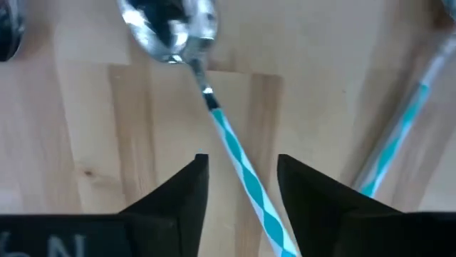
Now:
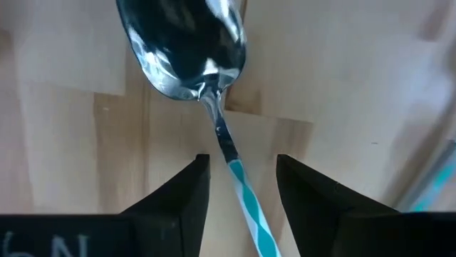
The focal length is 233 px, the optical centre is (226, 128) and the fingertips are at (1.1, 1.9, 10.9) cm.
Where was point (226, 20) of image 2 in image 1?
out of view
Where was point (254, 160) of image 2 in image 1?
[236, 111]
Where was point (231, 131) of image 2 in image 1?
[214, 89]
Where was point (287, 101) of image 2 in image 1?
[258, 57]
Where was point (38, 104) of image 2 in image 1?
[69, 78]
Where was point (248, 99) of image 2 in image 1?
[225, 59]
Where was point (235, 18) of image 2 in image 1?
out of view
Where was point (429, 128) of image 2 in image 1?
[397, 73]
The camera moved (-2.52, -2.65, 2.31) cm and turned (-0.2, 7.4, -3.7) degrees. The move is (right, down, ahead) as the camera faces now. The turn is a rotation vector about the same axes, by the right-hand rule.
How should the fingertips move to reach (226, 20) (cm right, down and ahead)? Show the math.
In image 1: out of view, so can't triangulate
Depth by eye ≈ 9.0 cm
Right of the camera = (x − centre x) × depth / focal length = (226 − 226) × 9.0 / 233 = 0.0 cm
Down from the camera = (y − centre y) × depth / focal length = (20 − 128) × 9.0 / 233 = -4.2 cm
Offset = (right, down, depth) − fingertips = (0.0, -4.2, 9.0) − (1.1, 1.9, 10.9) = (-1.1, -6.1, -1.9) cm
Is that point where the fingertips would close? no
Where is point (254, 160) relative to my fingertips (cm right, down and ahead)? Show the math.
In image 1: (236, 111)
Lens distortion: small
Corrected for the turn = (236, 111) rotated by (0.2, -7.4, 3.7) degrees = (207, 110)
Shift in y = 110 − 160 = -50 px
Pixels from centre = 110 − 128 = -18 px
Depth = (focal length × move down − pixels from centre × move ahead) / shift = (233 × (-2.65) − (-18) × 2.31) / (-50) = (-617.45 − (-41.58)) / (-50) = -575.87 / (-50) = 11.5 cm
Right of the camera = (x − centre x) × depth / focal length = (254 − 226) × 11.5 / 233 = 1.4 cm
Down from the camera = (y − centre y) × depth / focal length = (160 − 128) × 11.5 / 233 = 1.6 cm
Offset = (right, down, depth) − fingertips = (1.4, 1.6, 11.5) − (1.1, 1.9, 10.9) = (0.3, -0.3, 0.6) cm
Is that point where the fingertips would close? maybe
